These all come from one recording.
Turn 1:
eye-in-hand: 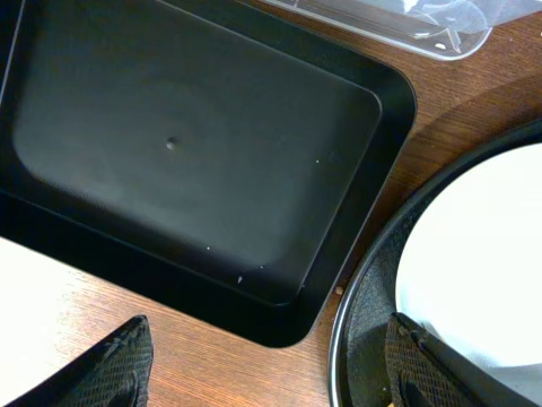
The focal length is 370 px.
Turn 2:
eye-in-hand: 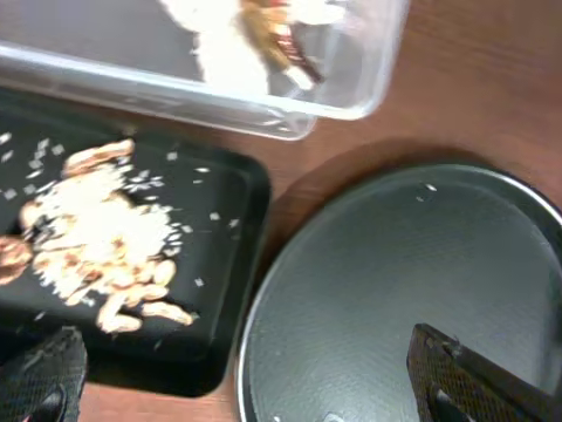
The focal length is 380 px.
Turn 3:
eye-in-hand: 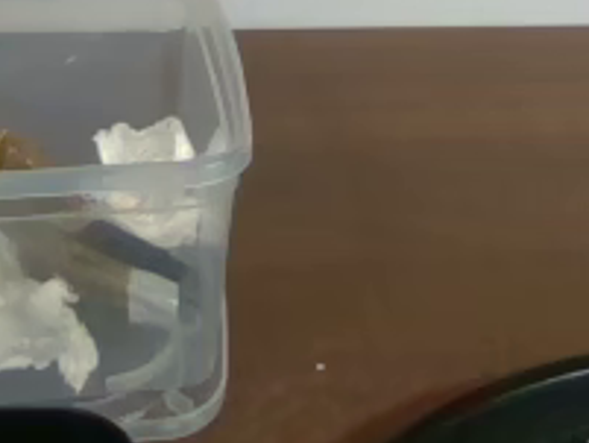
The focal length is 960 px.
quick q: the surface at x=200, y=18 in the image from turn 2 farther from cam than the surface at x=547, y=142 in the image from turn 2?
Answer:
no
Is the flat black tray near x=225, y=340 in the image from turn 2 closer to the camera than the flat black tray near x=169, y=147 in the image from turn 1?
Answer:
no
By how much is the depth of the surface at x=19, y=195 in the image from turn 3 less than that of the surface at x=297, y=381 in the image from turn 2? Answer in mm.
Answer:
80 mm
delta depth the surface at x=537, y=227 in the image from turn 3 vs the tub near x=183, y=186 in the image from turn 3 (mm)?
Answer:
179 mm
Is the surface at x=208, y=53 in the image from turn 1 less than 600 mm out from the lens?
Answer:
yes
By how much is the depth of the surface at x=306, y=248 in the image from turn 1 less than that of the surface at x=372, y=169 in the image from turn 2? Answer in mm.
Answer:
80 mm
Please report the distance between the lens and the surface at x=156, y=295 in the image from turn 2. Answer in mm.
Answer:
303 mm
